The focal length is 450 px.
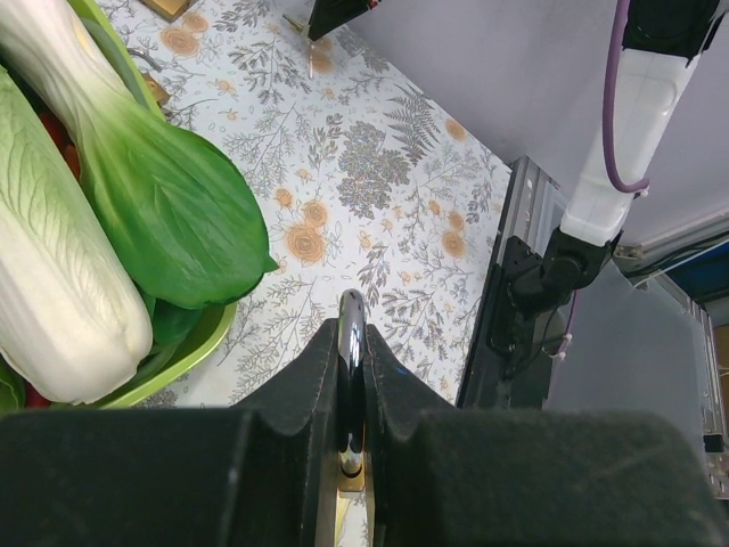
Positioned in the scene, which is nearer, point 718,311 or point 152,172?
point 152,172

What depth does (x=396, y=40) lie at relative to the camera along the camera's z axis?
68.8 cm

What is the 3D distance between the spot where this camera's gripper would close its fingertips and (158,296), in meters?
0.163

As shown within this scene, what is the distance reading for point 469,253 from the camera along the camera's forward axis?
606mm

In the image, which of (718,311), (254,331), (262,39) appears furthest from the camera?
(718,311)

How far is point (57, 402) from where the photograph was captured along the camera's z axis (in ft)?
0.751

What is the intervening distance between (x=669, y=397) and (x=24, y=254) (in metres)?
0.893

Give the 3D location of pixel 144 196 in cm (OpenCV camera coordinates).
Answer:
(-12.5, -4.8, 26.3)

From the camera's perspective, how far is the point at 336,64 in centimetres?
60.9

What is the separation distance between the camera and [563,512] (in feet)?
0.097

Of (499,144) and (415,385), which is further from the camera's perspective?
(499,144)

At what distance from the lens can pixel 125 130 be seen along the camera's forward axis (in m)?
0.267

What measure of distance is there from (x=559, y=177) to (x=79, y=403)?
791mm

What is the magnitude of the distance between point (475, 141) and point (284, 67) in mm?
329

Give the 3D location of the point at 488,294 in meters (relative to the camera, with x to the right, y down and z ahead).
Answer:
(0.176, 0.022, 0.592)

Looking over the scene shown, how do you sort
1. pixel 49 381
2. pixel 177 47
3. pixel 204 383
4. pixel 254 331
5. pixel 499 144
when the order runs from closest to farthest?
pixel 49 381, pixel 204 383, pixel 254 331, pixel 177 47, pixel 499 144

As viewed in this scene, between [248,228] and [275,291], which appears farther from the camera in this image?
[275,291]

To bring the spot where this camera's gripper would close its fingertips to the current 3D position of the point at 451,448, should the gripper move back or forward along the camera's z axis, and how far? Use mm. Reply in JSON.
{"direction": "back", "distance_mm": 111}

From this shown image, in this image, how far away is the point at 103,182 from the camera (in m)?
0.266

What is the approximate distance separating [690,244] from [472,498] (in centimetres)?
92.0

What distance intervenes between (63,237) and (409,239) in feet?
1.302

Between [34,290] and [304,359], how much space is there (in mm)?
175

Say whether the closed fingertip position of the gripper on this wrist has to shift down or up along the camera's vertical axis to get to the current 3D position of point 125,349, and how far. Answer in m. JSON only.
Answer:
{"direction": "down", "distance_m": 0.020}

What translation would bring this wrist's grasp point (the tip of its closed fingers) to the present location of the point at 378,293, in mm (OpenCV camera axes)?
(27, 0, 351)

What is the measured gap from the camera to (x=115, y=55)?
1.107ft

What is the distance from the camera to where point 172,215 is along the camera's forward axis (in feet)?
0.871

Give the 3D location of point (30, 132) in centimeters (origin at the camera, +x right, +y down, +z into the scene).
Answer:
(-16.8, -7.5, 22.8)
